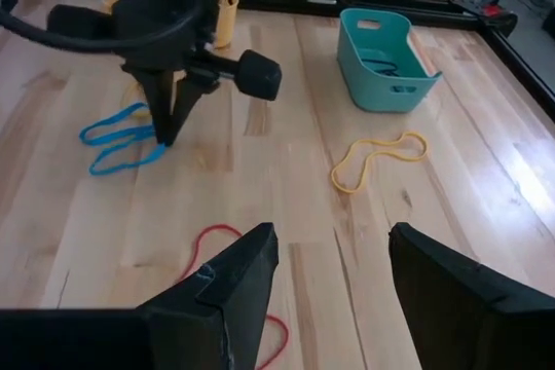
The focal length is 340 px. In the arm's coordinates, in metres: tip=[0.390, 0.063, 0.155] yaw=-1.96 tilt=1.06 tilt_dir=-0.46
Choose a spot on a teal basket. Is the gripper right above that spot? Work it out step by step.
Teal basket: at (389, 81)
Spot straight below the gripper: (290, 358)
Offset right in the picture ≈ 0.094 m
Offset up in the picture ≈ 0.270 m
Picture right, in the arm's axes = (cos(yaw), sin(yaw)) = (cos(-1.96), sin(-1.96)) = (-0.379, -0.925)
Picture up, in the arm's axes = (-sin(yaw), cos(yaw)) = (0.925, -0.379)
Move = offset right · picture right + offset up · picture up = 0.094 · (-0.379, -0.925) + 0.270 · (0.925, -0.379) = (0.214, -0.189) m
New position = tip + move = (0.390, 0.063) + (0.214, -0.189) = (0.604, -0.126) m
Length of the move = √(0.214² + (-0.189)²) = 0.286 m
Lined up (within 0.02 m)? 0.286 ≥ 0.02, so no
